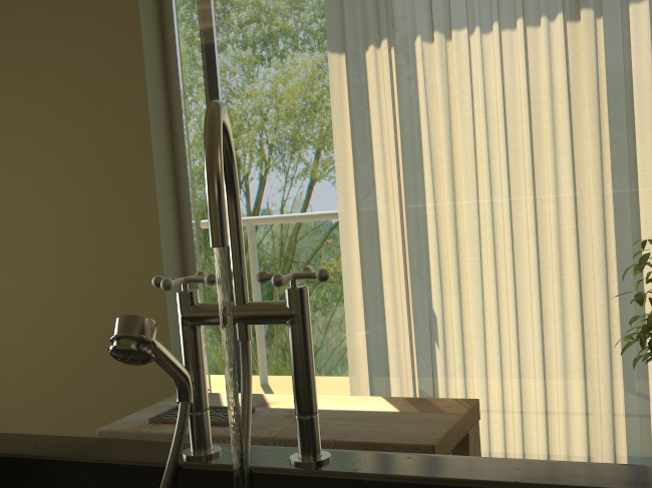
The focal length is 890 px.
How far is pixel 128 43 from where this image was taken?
376cm

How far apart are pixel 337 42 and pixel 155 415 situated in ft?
4.98

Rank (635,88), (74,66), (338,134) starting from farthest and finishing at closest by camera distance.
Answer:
(74,66) > (338,134) > (635,88)

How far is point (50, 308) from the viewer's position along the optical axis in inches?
159

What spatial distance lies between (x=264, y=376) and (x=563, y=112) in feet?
5.48

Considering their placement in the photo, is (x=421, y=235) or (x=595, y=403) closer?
(x=595, y=403)

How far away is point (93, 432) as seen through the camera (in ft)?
13.2

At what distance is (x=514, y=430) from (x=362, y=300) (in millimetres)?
732

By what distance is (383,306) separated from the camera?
3358 millimetres

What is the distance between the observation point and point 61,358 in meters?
4.05

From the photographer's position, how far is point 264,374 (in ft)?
12.6

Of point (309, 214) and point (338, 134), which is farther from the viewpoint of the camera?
point (309, 214)

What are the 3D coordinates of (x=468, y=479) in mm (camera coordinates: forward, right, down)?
(1025, 165, 272)

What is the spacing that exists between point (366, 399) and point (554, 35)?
138cm

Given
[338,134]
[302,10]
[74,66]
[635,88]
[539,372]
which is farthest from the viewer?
[74,66]

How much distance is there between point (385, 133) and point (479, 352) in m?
0.87

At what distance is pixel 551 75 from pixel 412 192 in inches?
24.9

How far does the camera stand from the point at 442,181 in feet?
10.6

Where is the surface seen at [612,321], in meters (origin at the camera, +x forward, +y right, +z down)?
(3.04, 0.97, 0.26)

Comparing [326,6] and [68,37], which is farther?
[68,37]

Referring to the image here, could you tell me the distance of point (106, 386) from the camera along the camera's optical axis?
13.0 ft

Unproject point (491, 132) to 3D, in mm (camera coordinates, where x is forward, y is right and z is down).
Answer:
(3148, 579, -391)

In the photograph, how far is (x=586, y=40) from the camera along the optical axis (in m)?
3.02
